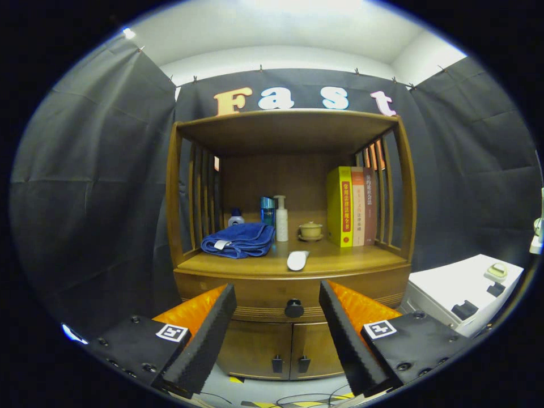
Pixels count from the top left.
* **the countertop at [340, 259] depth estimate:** 0.423 meters
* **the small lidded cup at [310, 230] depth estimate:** 0.643 meters
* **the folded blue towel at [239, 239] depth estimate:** 0.498 meters
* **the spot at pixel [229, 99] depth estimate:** 1.358 meters
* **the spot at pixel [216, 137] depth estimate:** 0.530 meters
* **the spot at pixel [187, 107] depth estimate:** 1.385 meters
